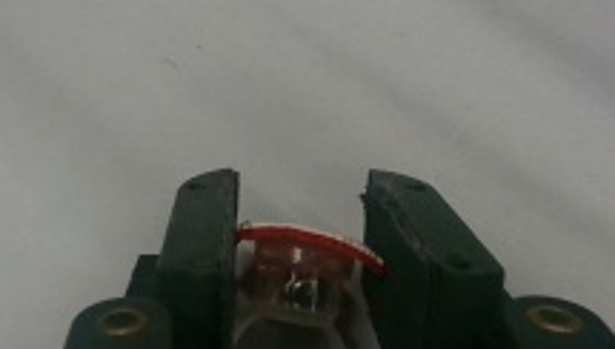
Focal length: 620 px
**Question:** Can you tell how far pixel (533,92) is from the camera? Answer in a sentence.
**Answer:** In this image, the depth of pixel (533,92) is roughly 5.4 inches.

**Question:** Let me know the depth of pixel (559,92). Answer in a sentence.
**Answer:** Pixel (559,92) lies at roughly 5.4 inches from the camera.

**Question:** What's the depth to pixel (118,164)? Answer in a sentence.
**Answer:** Pixel (118,164) lies at roughly 4.9 inches from the camera.

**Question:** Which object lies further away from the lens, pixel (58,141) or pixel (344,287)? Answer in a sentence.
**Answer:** In terms of distance to the camera, between pixel (58,141) and pixel (344,287) the larger belongs to pixel (58,141).

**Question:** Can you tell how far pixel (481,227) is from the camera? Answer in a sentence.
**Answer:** In camera coordinates, pixel (481,227) has a depth of 4.8 inches.

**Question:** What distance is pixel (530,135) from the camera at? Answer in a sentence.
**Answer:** In this image, the depth of pixel (530,135) is roughly 5.2 inches.

